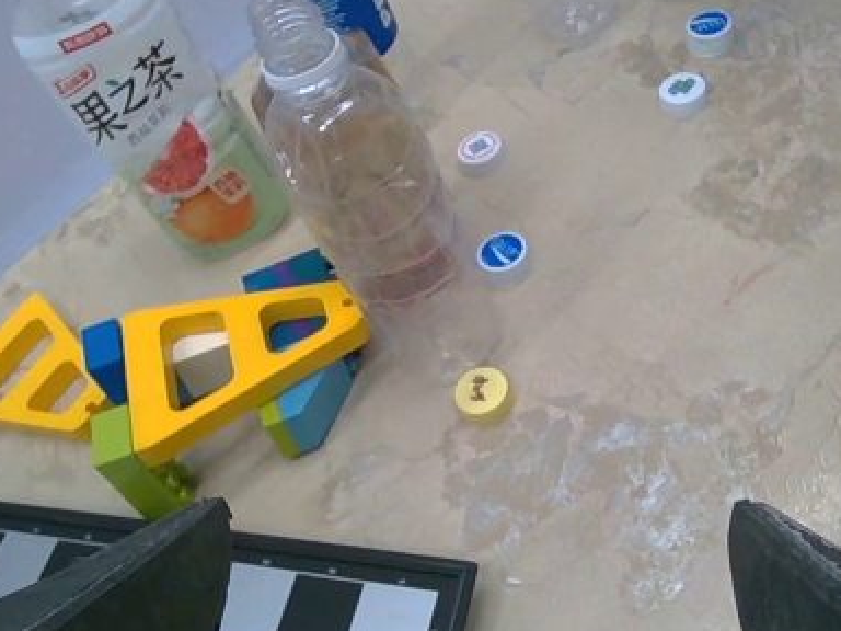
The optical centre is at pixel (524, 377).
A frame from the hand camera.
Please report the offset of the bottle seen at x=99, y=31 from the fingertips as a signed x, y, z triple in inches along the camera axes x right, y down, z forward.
(-8.1, -7.8, 11.0)
